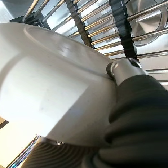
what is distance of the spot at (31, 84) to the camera 74 millimeters
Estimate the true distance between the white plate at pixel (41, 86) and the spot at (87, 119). 38 millimeters
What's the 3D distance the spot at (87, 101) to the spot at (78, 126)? 18 millimeters
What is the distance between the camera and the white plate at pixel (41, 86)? 74 millimeters
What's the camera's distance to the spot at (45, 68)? 78 millimeters
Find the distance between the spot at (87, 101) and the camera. 76 millimeters
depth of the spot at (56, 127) 73 millimeters
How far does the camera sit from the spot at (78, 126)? 74 millimeters
